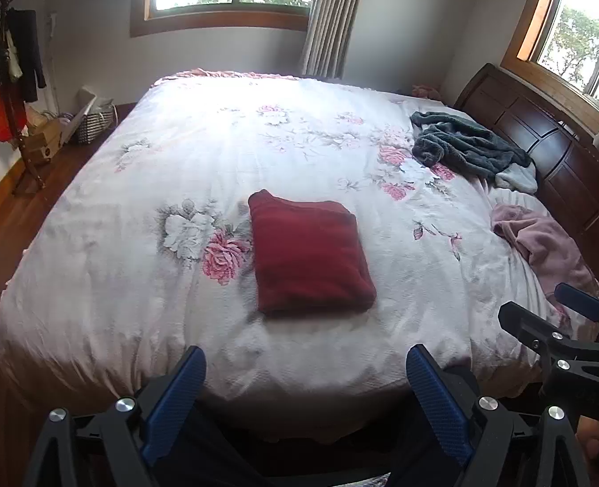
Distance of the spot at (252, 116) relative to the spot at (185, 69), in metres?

around 1.393 m

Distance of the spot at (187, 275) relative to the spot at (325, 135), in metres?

around 0.813 m

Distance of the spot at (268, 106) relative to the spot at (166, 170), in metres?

around 0.659 m

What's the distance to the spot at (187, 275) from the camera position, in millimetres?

around 525 mm

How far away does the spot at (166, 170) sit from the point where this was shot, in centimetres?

around 75.4 cm

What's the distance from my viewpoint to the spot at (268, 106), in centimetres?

around 118.8 cm

